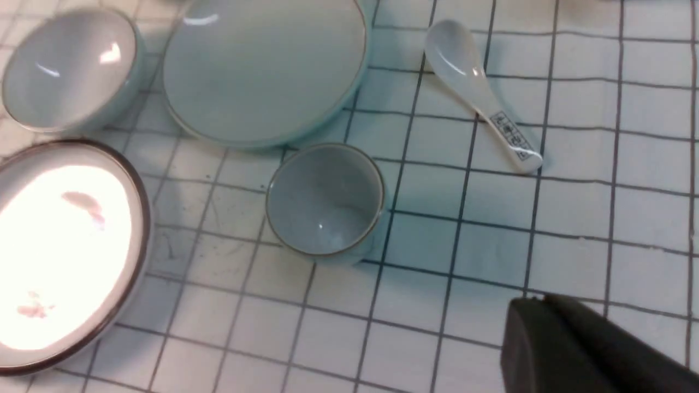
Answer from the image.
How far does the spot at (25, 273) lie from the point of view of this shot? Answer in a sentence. The camera is 15.4 inches from the spot at (25, 273).
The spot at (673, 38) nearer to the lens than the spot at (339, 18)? Yep
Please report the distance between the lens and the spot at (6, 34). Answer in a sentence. The spot at (6, 34) sits about 20.0 inches away.
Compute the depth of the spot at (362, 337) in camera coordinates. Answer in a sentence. Its depth is about 13.0 inches.
